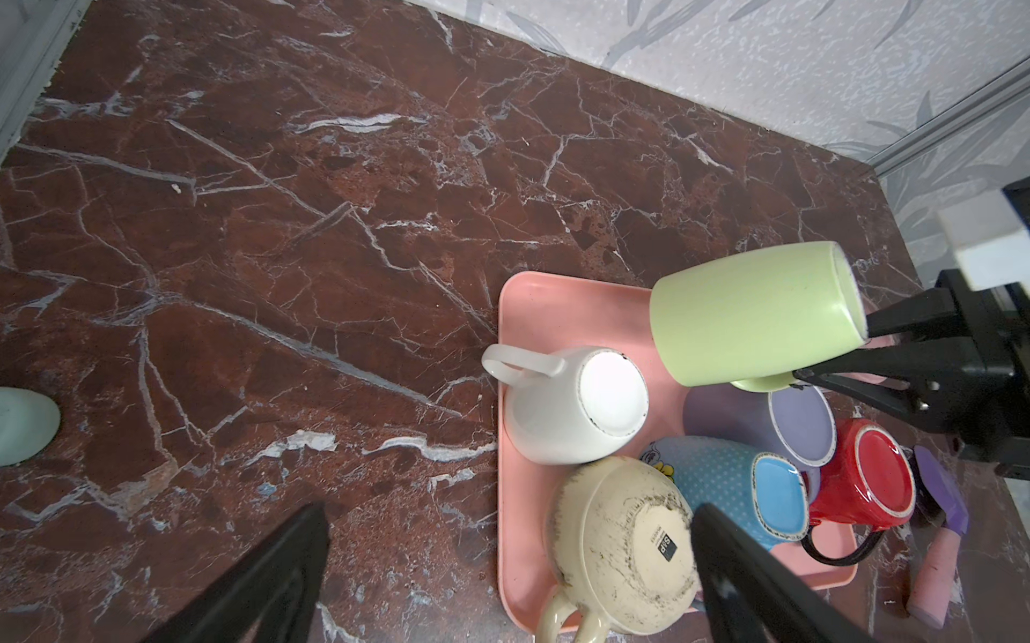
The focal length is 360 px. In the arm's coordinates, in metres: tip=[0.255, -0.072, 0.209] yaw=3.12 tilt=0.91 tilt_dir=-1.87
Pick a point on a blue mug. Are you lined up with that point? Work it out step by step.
Blue mug: pixel (749, 480)
Spot straight below the gripper: (425, 495)
Gap right in the picture ≈ 0.199 m
Gap up in the picture ≈ 0.009 m
Picture right, in the arm's axes = (cos(yaw), sin(yaw)) = (cos(3.12), sin(3.12)) = (-1.000, 0.022)
Picture up, in the arm's axes = (-sin(yaw), cos(yaw)) = (-0.022, -1.000)
Move = gap right * picture right + gap up * picture up = 0.199 * (-1.000, 0.022) + 0.009 * (-0.022, -1.000) = (-0.199, -0.005) m
Target = tip + move = (0.255, -0.072) + (-0.199, -0.005) = (0.056, -0.077) m
Distance to move = sqrt((-0.199)^2 + (-0.005)^2) = 0.199 m
Lined up (within 0.02 m)? 0.199 >= 0.02, so no
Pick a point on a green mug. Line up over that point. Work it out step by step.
Green mug: pixel (752, 315)
Spot straight below the gripper: (425, 495)
Gap right in the picture ≈ 0.174 m
Gap up in the picture ≈ 0.099 m
Picture right, in the arm's axes = (cos(yaw), sin(yaw)) = (cos(3.12), sin(3.12)) = (-1.000, 0.022)
Picture up, in the arm's axes = (-sin(yaw), cos(yaw)) = (-0.022, -1.000)
Move = gap right * picture right + gap up * picture up = 0.174 * (-1.000, 0.022) + 0.099 * (-0.022, -1.000) = (-0.176, -0.095) m
Target = tip + move = (0.255, -0.072) + (-0.176, -0.095) = (0.079, -0.167) m
Distance to move = sqrt((-0.176)^2 + (-0.095)^2) = 0.200 m
Already lined up (within 0.02 m)? 0.200 >= 0.02, so no
